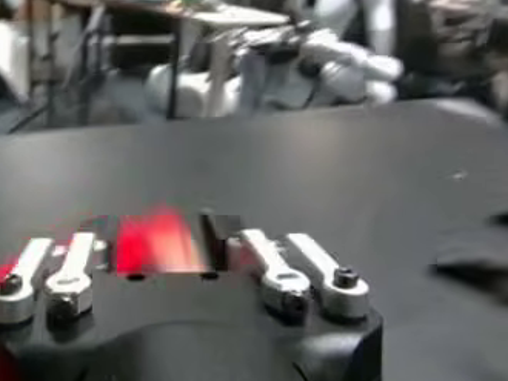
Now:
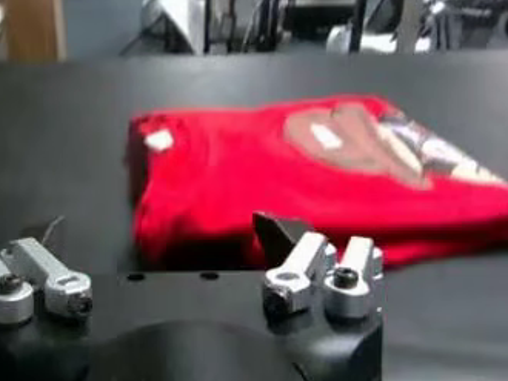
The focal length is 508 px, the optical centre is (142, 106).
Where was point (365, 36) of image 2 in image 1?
[183, 75]
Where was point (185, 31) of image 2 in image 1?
[6, 72]
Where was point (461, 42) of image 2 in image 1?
[265, 76]
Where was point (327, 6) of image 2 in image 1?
[149, 44]
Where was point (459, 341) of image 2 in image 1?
out of view
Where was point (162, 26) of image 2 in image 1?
out of view
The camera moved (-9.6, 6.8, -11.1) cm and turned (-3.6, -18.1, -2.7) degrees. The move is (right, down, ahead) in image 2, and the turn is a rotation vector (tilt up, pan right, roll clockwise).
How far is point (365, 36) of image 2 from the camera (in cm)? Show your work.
In image 1: (183, 75)
Lens distortion: small
Corrected for the turn = (183, 75) rotated by (3.6, 18.1, 2.7) degrees = (358, 45)
Parallax in y = 45 - 36 = 9 px, too small to triangulate
Depth by eye: about 287.8 cm
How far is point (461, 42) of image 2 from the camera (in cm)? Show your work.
In image 1: (265, 76)
Lens distortion: small
Corrected for the turn = (265, 76) rotated by (3.6, 18.1, 2.7) degrees = (460, 48)
Parallax in y = 48 - 42 = 6 px, too small to triangulate
Depth by eye: about 342.0 cm
